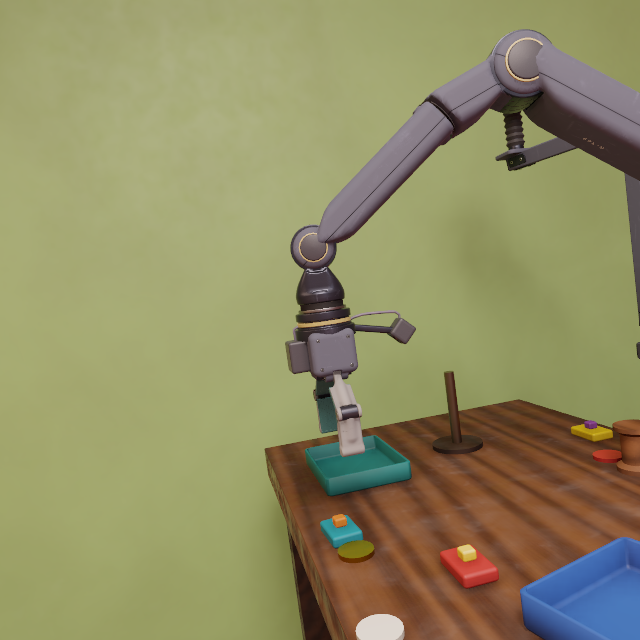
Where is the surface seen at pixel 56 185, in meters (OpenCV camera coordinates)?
(-0.585, -0.299, 1.227)

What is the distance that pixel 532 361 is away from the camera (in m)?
1.492

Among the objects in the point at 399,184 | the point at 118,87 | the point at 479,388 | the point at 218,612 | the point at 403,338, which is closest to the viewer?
the point at 399,184

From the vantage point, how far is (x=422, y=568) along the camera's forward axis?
1.996 feet

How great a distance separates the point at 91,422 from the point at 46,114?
693 mm

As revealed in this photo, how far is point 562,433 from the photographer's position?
3.277 feet

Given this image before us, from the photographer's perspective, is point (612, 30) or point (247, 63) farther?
point (612, 30)

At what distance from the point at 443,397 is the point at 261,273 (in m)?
0.570

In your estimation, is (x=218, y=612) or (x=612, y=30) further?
(x=612, y=30)

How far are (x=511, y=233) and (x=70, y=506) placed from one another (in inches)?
50.20

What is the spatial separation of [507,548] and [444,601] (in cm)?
12.4

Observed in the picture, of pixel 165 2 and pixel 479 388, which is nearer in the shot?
pixel 165 2

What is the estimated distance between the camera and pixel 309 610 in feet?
3.658

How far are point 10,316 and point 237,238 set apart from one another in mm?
529

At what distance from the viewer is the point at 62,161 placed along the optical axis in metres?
1.228

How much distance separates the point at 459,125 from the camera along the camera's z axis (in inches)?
23.62

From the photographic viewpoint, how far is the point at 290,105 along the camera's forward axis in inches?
52.41

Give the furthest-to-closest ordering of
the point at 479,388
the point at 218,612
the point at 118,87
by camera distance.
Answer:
the point at 479,388 > the point at 218,612 > the point at 118,87

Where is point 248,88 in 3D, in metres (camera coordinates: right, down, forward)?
(-0.169, -0.548, 1.309)

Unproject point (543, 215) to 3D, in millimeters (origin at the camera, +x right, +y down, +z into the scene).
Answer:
(600, -281, 1484)

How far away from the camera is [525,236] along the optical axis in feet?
4.840

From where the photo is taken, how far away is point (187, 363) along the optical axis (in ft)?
4.265

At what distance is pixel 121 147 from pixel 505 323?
1.048m
